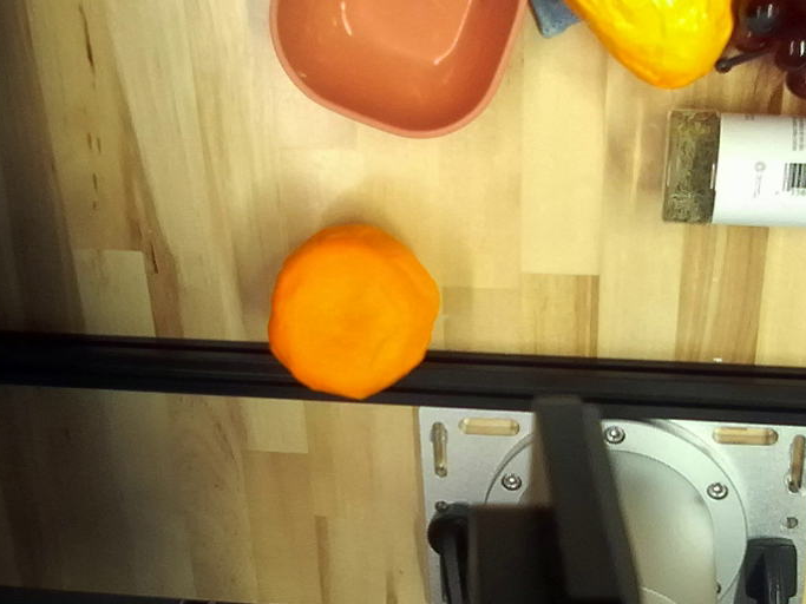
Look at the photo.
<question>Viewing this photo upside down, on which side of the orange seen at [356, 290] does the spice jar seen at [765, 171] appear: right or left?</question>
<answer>left</answer>
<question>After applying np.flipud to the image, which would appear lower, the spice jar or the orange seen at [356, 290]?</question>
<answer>the spice jar</answer>
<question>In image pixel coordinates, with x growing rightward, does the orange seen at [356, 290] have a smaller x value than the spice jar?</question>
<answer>yes</answer>
